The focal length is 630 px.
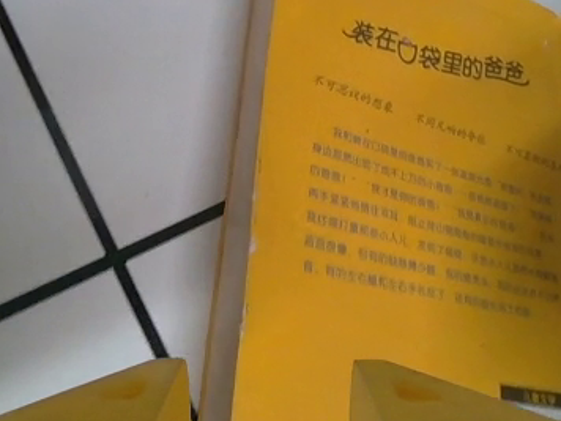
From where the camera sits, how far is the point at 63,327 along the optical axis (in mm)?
158

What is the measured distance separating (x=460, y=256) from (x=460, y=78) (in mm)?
66

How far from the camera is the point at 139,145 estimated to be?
17.8 centimetres

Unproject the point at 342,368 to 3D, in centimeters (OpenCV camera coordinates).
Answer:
(1.7, 4.2, 17.4)

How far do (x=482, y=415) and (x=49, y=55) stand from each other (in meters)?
0.15

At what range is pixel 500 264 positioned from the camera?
0.21 metres

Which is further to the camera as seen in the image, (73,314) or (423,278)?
(423,278)

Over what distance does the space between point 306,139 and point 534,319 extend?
10.1 cm

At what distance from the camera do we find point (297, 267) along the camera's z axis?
0.17 metres

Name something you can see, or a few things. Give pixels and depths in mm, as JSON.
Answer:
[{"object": "book", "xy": [415, 238], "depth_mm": 196}]

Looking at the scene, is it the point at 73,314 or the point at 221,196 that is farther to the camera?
the point at 221,196

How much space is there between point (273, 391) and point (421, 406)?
0.09m

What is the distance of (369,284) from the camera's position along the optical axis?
0.604ft

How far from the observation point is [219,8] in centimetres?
20.2

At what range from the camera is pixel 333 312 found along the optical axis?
17.6 cm

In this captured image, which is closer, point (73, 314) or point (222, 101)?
point (73, 314)

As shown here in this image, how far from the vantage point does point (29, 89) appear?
0.17m

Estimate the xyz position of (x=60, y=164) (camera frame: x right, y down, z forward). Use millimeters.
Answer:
(-59, -12, 166)
